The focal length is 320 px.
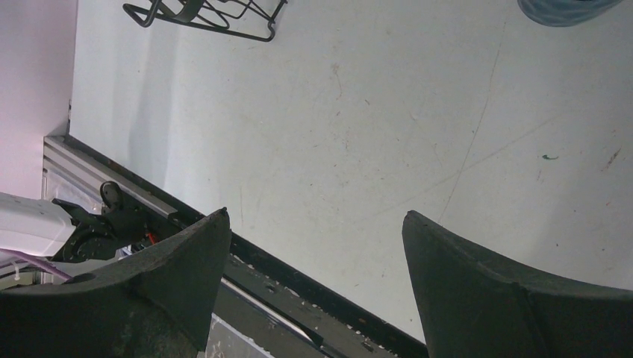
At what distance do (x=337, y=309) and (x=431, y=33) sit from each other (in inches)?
13.96

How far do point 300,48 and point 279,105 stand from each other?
0.075 meters

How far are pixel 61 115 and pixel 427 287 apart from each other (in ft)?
2.692

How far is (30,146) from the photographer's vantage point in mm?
649

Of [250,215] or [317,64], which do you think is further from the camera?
[250,215]

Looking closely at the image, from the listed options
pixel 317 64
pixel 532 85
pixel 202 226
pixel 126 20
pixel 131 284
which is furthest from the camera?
pixel 126 20

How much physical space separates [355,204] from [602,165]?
0.241 m

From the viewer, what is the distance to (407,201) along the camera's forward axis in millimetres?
367

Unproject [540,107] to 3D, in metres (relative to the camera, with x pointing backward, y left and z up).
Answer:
(-0.300, -0.208, 0.067)

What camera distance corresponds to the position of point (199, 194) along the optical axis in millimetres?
503

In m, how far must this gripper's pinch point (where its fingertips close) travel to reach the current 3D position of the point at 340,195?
0.253

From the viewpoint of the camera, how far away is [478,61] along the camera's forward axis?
0.315m

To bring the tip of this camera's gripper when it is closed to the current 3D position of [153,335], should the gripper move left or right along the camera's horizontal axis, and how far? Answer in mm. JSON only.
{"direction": "left", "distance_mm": 40}

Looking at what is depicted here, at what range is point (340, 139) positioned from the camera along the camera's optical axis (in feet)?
1.277

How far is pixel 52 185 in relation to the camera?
2.212ft

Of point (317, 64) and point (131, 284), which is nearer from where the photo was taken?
point (131, 284)

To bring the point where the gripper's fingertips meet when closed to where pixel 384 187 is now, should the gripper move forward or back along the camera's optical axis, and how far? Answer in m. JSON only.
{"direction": "forward", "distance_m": 0.227}

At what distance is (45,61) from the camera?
0.608 meters

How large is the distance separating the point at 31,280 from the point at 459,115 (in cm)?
96.4

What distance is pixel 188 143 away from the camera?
0.494 meters

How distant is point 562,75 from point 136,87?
0.572 m

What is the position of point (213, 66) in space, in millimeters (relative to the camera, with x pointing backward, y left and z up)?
(-451, 149, 158)

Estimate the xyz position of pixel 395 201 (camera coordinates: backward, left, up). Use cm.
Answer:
(-37.3, -8.9, -2.5)

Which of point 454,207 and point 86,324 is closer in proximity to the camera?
point 86,324

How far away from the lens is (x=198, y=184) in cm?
49.9

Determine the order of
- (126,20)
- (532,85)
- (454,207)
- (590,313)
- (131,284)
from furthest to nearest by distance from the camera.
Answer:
(126,20) → (454,207) → (532,85) → (131,284) → (590,313)

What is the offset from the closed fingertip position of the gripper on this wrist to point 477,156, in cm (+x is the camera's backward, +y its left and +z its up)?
(-18.0, -16.4, 4.0)
